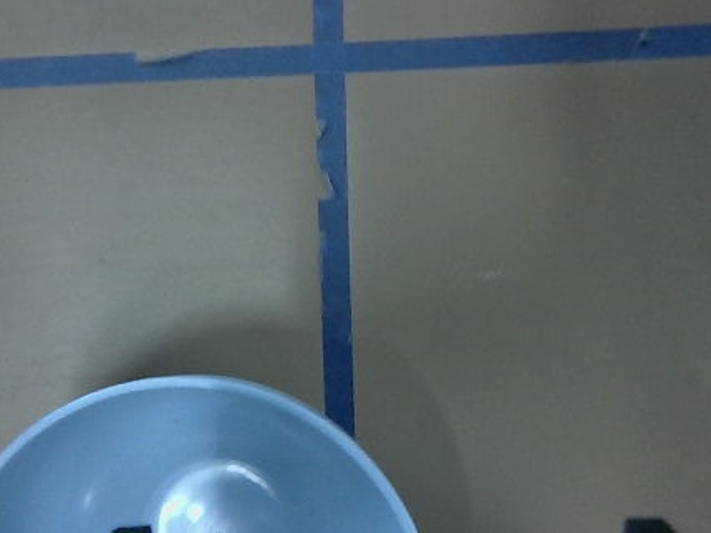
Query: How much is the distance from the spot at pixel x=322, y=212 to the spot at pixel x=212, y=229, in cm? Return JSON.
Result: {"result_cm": 3.5}
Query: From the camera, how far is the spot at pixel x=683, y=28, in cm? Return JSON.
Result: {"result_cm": 23.8}
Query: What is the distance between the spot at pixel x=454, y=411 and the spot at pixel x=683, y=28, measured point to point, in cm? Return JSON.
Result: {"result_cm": 13.8}
